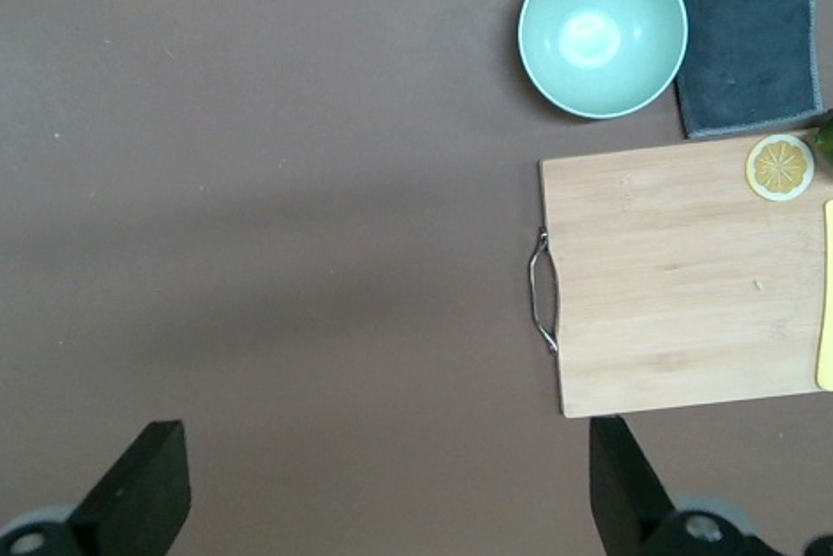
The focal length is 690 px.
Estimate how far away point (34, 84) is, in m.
0.59
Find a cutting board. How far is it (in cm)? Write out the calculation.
Pixel: (688, 275)
Opposite edges: (724, 140), (751, 397)
Apparent size = √((751 − 724)² + (397 − 140)²) = 258 px
Real size ≈ 23.5 cm
Depth = focal length × real size ÷ apparent size = 690 × 23.5 ÷ 258 = 62.8 cm
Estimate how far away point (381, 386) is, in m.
0.63
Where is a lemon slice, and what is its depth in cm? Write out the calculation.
Pixel: (779, 163)
Opposite edges: (747, 168), (814, 168)
Apparent size = 814 − 747 = 67 px
Real size ≈ 5.8 cm
Depth = focal length × real size ÷ apparent size = 690 × 5.8 ÷ 67 = 59.7 cm
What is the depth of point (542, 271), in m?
0.61
